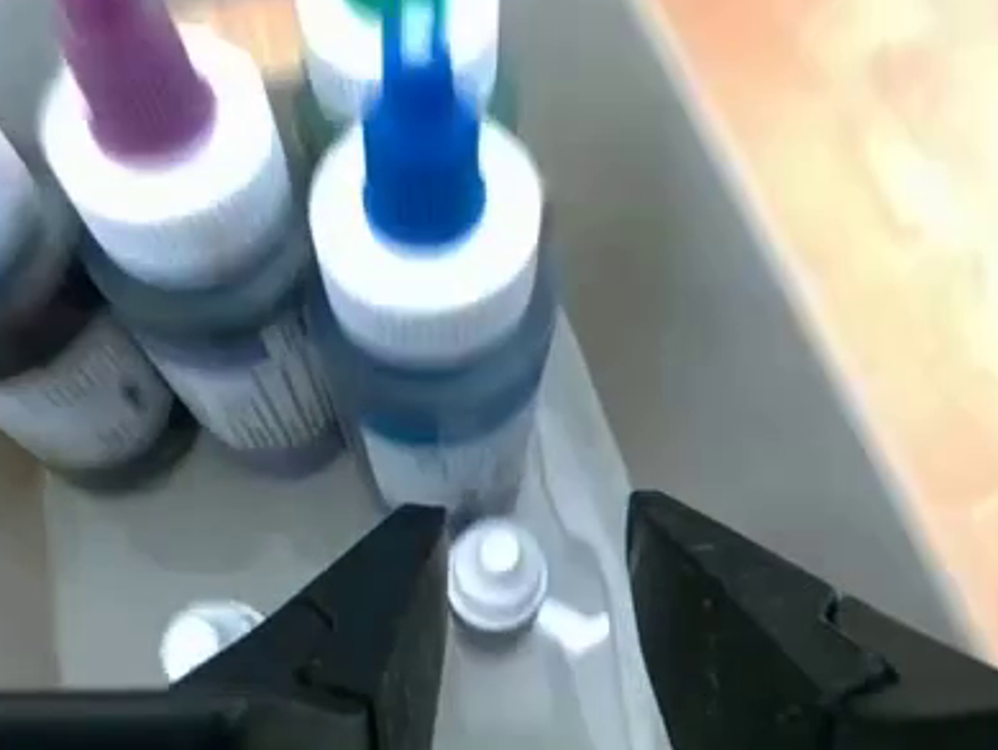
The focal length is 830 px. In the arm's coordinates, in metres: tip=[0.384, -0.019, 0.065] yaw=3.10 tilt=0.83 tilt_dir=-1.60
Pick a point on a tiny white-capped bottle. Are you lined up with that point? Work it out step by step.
Tiny white-capped bottle: pixel (492, 574)
Spot straight below the gripper: (530, 565)
Offset right in the image ~ -0.006 m
Offset up in the image ~ -0.001 m
Image right, in the arm's axes = (cos(yaw), sin(yaw)) = (cos(3.10), sin(3.10)) = (-0.999, 0.042)
Image up, in the arm's axes = (-sin(yaw), cos(yaw)) = (-0.042, -0.999)
Move = offset right * image right + offset up * image up = -0.006 * (-0.999, 0.042) + (-0.001) * (-0.042, -0.999) = (0.006, 0.001) m
New position = tip + move = (0.384, -0.019) + (0.006, 0.001) = (0.390, -0.018) m
Length of the move = sqrt(0.006**2 + 0.001**2) = 0.006 m
Lined up (within 0.02 m)? 0.006 < 0.02, so yes
